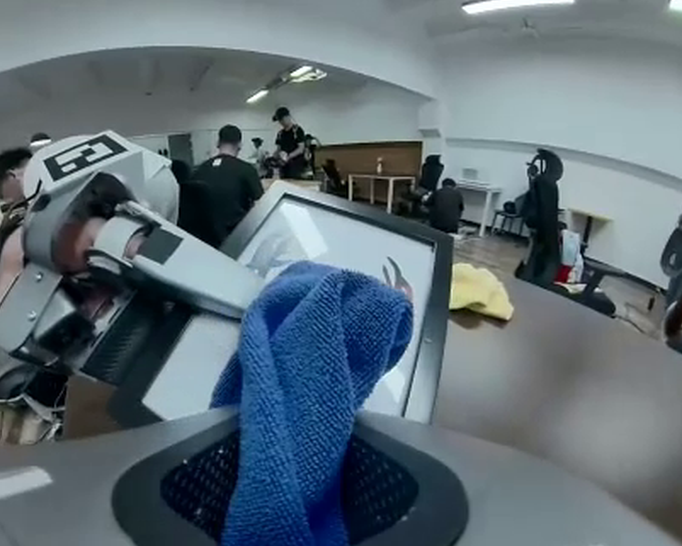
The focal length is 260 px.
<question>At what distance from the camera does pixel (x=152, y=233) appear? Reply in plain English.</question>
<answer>Pixel (x=152, y=233) sits 0.11 metres from the camera.</answer>
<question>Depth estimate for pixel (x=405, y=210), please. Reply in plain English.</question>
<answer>Measured from the camera, pixel (x=405, y=210) is 4.70 metres away.</answer>
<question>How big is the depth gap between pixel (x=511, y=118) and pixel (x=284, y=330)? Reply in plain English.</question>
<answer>Relative to the camera, pixel (x=511, y=118) is deeper than pixel (x=284, y=330) by 3.20 metres.</answer>
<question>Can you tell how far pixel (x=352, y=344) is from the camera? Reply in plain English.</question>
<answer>The photo places pixel (x=352, y=344) at a depth of 0.09 metres.</answer>
